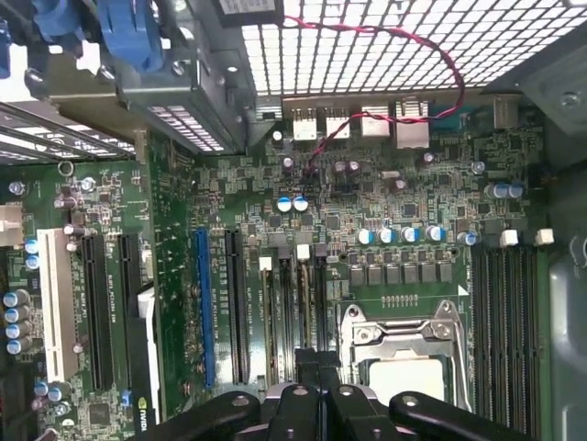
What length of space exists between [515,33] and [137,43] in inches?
4.71

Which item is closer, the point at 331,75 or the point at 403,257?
the point at 331,75

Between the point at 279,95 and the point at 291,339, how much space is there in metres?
0.14

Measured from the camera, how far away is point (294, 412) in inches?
3.89

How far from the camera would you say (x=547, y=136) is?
8.36 inches

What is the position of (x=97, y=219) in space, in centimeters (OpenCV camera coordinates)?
(-11.4, -0.4, 21.1)

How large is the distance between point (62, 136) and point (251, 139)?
0.10m

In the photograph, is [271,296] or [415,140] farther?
[271,296]

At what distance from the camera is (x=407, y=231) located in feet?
0.68

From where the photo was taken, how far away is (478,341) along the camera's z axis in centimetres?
21.4

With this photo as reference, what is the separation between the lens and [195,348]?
18.6cm

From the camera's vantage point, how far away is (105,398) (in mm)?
215

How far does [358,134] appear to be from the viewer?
19.3 centimetres

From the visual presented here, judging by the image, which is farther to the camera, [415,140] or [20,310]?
[20,310]

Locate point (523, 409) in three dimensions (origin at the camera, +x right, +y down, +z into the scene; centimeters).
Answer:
(13.9, 11.0, 21.6)

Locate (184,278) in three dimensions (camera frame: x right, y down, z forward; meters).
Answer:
(-0.052, 0.025, 0.175)

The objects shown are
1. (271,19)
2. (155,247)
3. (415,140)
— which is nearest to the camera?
(271,19)

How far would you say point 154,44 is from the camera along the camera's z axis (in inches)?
3.67

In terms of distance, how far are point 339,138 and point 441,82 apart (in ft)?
0.18

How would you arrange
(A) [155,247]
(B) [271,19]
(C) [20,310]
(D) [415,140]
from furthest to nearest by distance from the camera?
(C) [20,310]
(D) [415,140]
(A) [155,247]
(B) [271,19]

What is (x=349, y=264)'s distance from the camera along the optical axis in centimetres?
21.4

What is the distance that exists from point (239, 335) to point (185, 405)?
0.05m

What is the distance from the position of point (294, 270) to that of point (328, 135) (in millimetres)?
78
